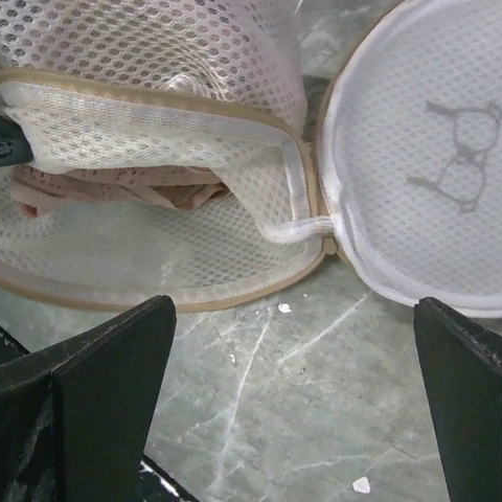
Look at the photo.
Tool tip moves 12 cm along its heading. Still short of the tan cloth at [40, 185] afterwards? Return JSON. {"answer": false}
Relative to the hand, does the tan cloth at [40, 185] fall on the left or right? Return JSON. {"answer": "left"}
